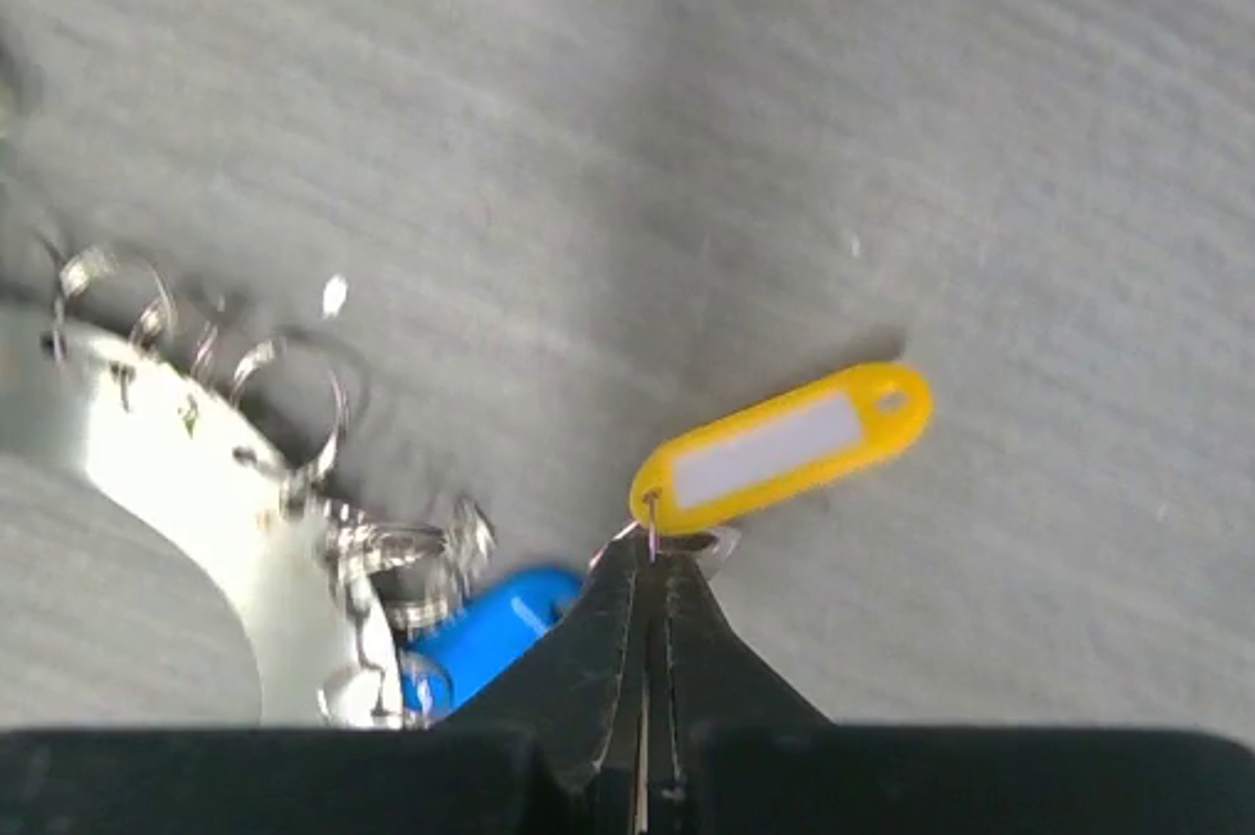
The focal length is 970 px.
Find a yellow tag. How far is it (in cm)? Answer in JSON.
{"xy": [851, 421], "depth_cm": 14.8}
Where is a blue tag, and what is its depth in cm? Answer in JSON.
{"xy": [505, 621], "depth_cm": 17.4}
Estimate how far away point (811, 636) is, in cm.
17.6
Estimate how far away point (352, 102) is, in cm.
13.9
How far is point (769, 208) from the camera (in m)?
0.143
